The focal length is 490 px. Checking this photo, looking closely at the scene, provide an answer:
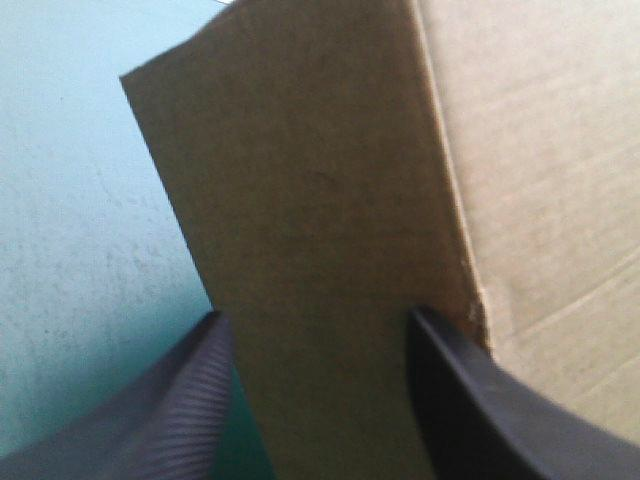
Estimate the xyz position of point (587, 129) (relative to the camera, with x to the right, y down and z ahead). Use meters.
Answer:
(0.070, -0.022, 0.130)

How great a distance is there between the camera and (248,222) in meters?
0.149

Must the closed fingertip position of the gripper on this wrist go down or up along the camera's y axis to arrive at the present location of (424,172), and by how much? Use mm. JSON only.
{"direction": "up", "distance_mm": 41}

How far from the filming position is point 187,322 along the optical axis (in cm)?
37.2

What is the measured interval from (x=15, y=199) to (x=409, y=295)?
0.325 m

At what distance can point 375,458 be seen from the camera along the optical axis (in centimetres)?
15.5

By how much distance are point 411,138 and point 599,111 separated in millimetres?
58

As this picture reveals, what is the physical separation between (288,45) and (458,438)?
0.297 ft

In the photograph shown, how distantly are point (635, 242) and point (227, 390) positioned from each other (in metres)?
0.121

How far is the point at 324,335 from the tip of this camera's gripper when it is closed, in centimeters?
2.9

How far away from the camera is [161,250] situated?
1.286 ft

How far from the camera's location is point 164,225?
40.5 centimetres

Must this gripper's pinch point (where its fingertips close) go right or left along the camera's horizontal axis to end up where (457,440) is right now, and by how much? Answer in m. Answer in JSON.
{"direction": "right", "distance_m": 0.023}

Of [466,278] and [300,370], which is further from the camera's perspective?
[300,370]

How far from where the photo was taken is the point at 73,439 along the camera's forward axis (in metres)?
0.068

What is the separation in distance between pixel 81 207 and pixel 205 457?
0.320 metres

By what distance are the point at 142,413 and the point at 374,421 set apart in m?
0.092

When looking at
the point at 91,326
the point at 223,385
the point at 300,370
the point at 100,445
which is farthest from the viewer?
the point at 91,326

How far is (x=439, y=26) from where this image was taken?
0.339 ft

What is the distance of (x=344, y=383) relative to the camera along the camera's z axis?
5.95 inches

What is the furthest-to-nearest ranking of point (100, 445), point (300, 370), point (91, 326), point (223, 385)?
point (91, 326) > point (300, 370) > point (223, 385) > point (100, 445)

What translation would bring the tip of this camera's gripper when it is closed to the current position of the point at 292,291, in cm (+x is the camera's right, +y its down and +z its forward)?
(-0.9, -0.8, 2.9)

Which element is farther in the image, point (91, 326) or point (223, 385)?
point (91, 326)

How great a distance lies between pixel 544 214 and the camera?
12.5cm

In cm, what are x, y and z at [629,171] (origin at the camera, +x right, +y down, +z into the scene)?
(8.8, -1.2, 14.0)

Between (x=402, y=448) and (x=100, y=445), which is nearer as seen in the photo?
(x=100, y=445)

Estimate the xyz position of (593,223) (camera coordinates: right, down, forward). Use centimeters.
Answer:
(7.5, 0.2, 13.5)
